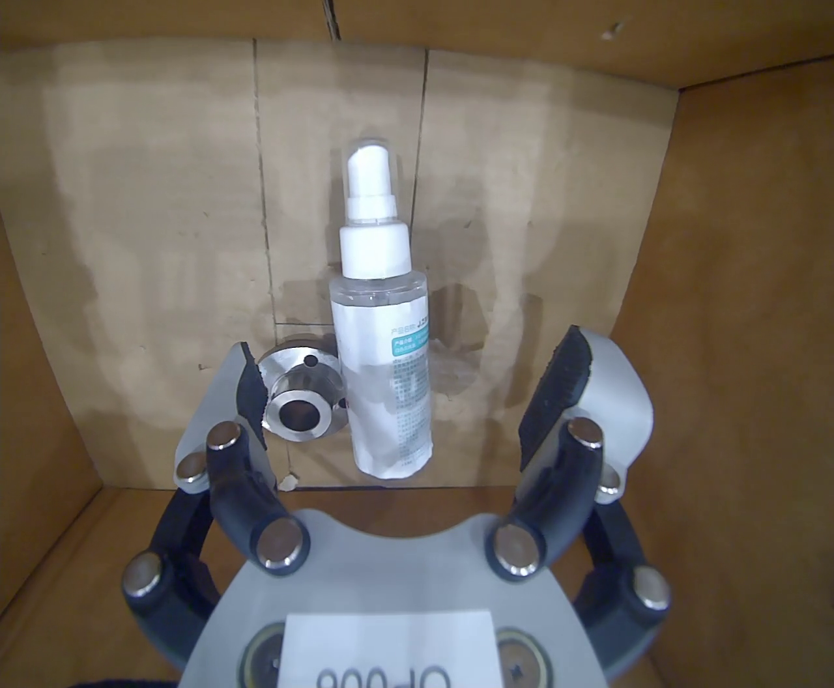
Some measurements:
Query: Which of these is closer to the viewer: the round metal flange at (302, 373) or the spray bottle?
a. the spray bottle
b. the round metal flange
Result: a
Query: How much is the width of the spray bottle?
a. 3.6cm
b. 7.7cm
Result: a
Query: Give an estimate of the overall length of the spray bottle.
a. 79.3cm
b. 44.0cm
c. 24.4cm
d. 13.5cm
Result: d
